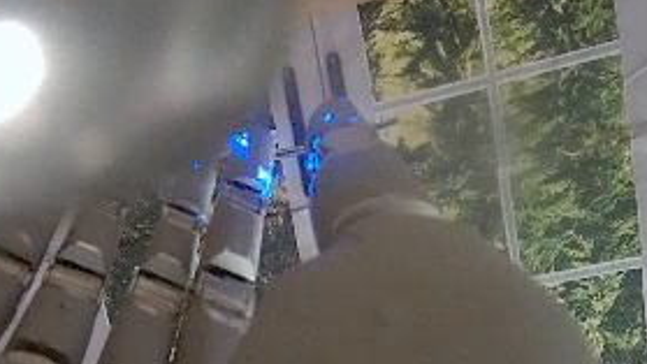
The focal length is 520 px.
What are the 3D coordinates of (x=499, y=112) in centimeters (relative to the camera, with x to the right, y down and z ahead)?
(16.4, -5.8, 58.4)

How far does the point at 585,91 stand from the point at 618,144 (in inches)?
2.30

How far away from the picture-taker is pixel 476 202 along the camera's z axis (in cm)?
58.7

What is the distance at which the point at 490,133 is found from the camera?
0.585 meters

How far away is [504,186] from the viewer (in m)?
0.590

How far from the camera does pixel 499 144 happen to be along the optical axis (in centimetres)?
58.6

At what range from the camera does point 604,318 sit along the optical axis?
0.608 m

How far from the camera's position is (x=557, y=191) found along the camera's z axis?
596 mm

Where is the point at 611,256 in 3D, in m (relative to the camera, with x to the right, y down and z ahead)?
(0.279, 0.076, 0.605)

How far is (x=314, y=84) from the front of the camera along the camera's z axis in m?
0.557

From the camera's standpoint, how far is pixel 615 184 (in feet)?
1.971

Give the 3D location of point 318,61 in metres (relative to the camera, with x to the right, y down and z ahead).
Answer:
(-0.011, -0.109, 0.556)

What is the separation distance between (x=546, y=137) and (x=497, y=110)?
0.054 metres

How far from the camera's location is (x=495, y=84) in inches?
22.91
